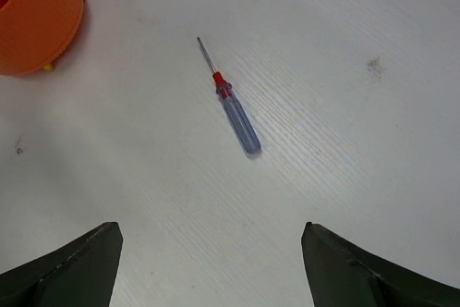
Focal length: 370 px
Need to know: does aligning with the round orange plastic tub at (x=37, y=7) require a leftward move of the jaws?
yes

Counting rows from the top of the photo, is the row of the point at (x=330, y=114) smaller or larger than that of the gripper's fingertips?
smaller

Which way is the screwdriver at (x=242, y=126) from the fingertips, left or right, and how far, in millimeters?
right 28 mm

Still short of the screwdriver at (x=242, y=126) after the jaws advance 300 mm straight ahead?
no

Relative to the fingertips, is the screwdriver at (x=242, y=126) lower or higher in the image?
higher

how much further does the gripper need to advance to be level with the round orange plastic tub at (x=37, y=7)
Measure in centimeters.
24.1 cm

